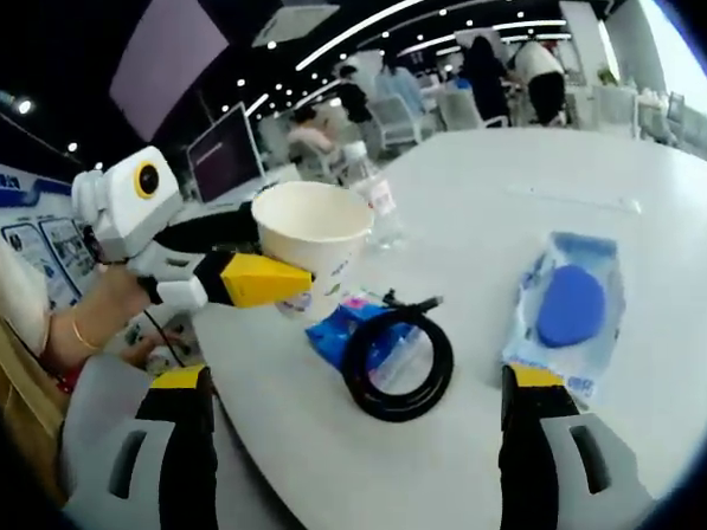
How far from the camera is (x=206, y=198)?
0.736 m

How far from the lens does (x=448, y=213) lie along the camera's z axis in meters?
0.426

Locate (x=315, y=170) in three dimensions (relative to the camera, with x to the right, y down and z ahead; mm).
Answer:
(-425, -1053, 2653)

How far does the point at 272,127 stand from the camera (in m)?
4.143

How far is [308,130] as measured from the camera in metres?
2.230

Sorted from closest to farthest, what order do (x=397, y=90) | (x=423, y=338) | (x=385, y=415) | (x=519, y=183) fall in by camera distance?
(x=385, y=415) < (x=423, y=338) < (x=519, y=183) < (x=397, y=90)

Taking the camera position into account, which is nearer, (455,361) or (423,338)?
(455,361)

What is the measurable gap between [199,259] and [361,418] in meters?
0.193

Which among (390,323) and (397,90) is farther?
(397,90)

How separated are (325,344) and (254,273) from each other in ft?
0.590

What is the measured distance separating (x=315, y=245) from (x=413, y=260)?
0.851 ft

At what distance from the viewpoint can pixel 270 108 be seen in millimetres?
3965

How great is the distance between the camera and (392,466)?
156 millimetres

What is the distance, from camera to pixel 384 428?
0.189 m

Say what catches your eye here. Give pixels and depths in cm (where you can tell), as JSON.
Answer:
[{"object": "blue packet", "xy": [335, 334], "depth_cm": 28.8}, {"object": "white table", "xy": [663, 372]}, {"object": "cup", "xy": [312, 243], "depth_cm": 12.5}]

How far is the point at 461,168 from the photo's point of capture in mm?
571

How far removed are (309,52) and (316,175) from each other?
299.6 centimetres

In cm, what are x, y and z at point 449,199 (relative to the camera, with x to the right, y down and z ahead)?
(19.2, -13.1, 46.7)
